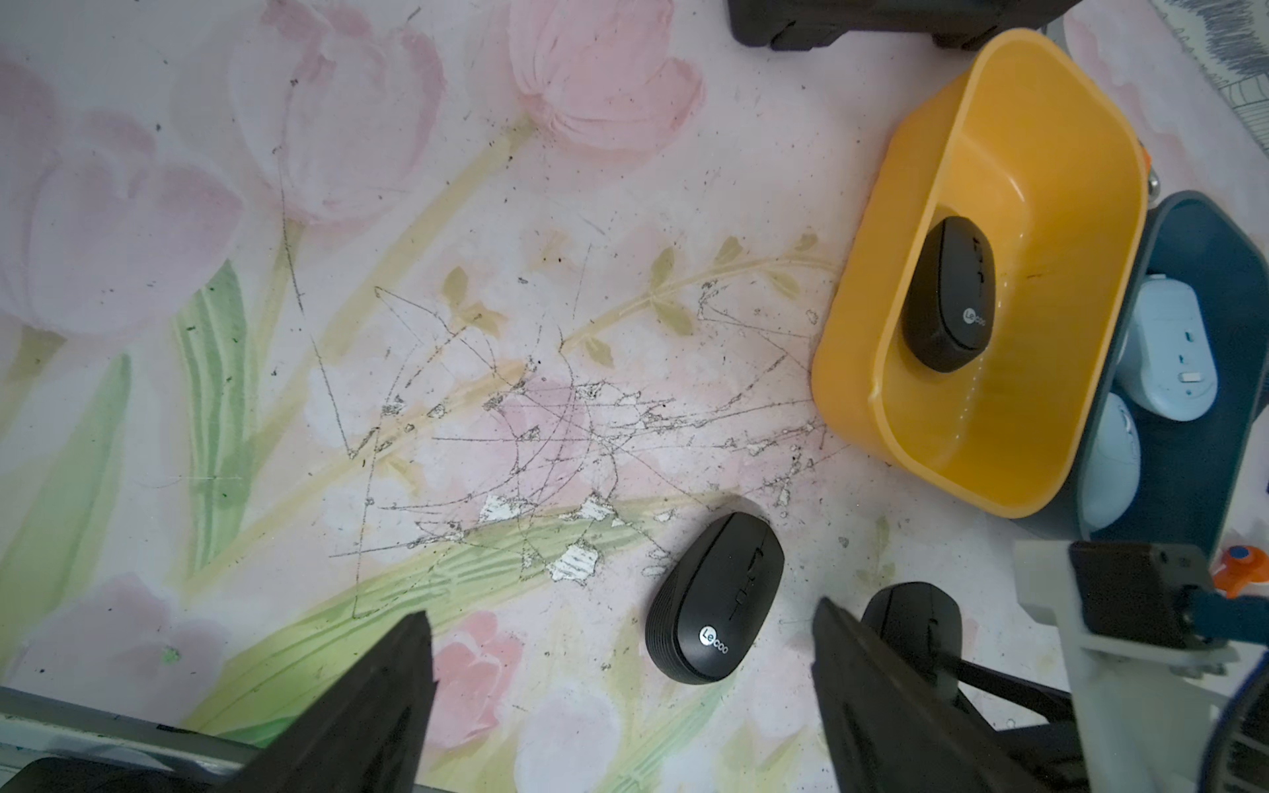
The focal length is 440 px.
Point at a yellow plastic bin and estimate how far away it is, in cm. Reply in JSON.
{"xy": [1015, 152], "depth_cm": 31.2}
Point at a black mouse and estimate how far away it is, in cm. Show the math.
Position in the image: (711, 604)
Edge pixels: (670, 573), (762, 623)
Span in the image = √((762 − 670)² + (623 − 573)²) = 105 px
Actual span ≈ 5.9 cm
Distance = focal length × actual span ÷ span in the image = 440 × 5.9 ÷ 105 = 24.7 cm
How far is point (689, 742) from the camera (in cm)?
27.3
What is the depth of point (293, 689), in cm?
21.2
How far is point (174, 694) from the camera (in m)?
0.199
